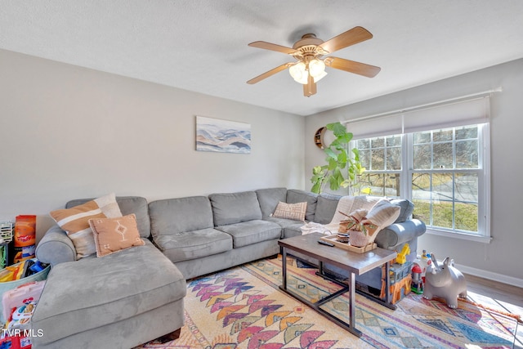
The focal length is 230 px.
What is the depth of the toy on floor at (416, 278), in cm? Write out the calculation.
Edges: (417, 263), (416, 294)
Real span across the line of sight ≈ 29.8 cm
Span in the image = sqrt((417 - 416)^2 + (294 - 263)^2) = 31 px
Depth = focal length * real span / span in the image = 230 * 29.8 / 31 = 221.1 cm
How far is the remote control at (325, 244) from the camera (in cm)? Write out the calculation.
Edges: (317, 241), (334, 246)
Real span across the line of sight ≈ 16.1 cm
Span in the image = sqrt((334 - 317)^2 + (246 - 241)^2) = 18 px
Depth = focal length * real span / span in the image = 230 * 16.1 / 18 = 205.7 cm
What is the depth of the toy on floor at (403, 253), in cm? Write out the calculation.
Edges: (408, 243), (398, 263)
Real span across the line of sight ≈ 21.3 cm
Span in the image = sqrt((408 - 398)^2 + (263 - 243)^2) = 22 px
Depth = focal length * real span / span in the image = 230 * 21.3 / 22 = 222.7 cm
